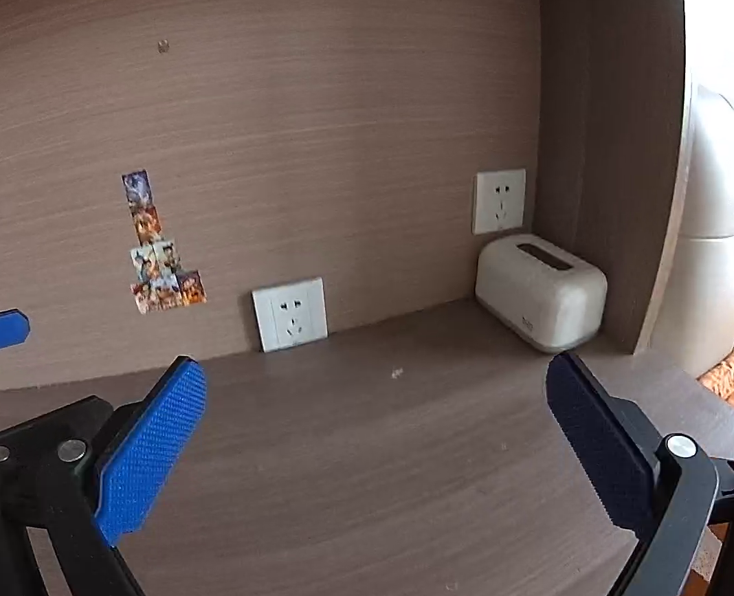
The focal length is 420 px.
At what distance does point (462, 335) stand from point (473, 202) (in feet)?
0.574

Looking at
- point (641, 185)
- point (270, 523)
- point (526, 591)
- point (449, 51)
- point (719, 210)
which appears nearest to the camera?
point (526, 591)

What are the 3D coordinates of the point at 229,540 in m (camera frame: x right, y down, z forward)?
(-0.110, 0.201, 0.290)

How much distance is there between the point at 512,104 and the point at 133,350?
1.902 feet

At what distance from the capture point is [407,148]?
0.470m

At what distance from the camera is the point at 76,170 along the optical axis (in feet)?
1.137

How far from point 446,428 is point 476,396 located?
0.186 ft

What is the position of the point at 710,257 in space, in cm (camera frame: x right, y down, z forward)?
(58.9, -4.7, 54.6)

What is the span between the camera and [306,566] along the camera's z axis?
27.4cm

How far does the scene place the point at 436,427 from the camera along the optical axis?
0.400 meters

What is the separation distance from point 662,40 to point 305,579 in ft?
1.936

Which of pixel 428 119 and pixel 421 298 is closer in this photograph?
pixel 428 119

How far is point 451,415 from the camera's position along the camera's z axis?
0.413 m

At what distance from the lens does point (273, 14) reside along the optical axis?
0.347 m

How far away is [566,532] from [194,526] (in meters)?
0.302

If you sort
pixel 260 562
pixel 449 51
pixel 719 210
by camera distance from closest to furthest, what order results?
pixel 260 562 < pixel 449 51 < pixel 719 210

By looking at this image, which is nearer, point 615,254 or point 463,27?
point 463,27

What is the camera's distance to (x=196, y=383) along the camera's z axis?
108 mm

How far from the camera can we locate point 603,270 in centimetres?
48.0

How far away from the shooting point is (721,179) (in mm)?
505

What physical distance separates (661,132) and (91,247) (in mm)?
632

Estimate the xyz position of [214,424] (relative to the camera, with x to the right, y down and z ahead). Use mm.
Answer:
(-159, 136, 408)

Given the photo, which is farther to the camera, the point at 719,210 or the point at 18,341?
the point at 719,210
